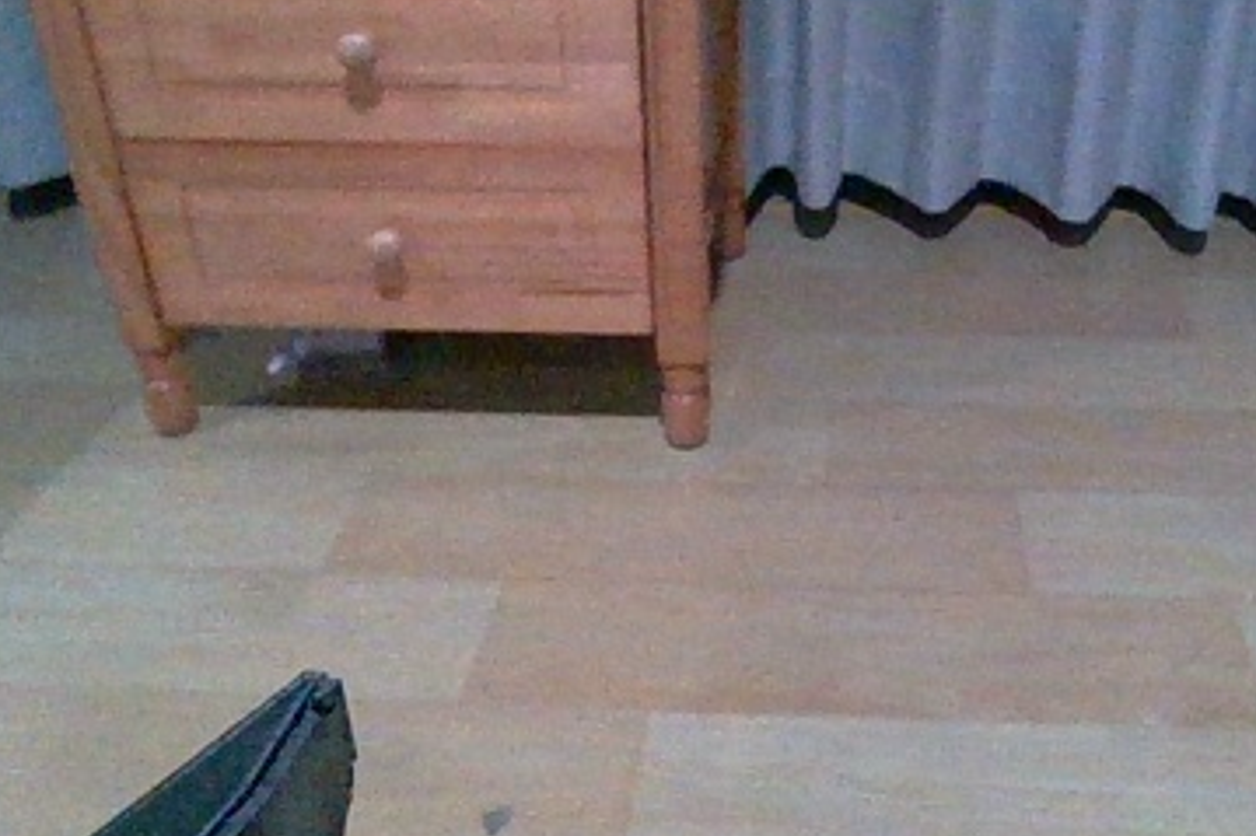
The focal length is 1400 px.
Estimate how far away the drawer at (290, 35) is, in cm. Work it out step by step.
Physical size ≈ 35.8 cm
Opposite edges: (88, 33), (633, 39)
Size in the image = sqrt((633 - 88)^2 + (39 - 33)^2) = 545 px
Depth = focal length * physical size / size in the image = 1400 * 35.8 / 545 = 92.0 cm
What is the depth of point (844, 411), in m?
1.172
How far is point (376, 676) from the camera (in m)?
0.888
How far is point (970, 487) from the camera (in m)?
1.083
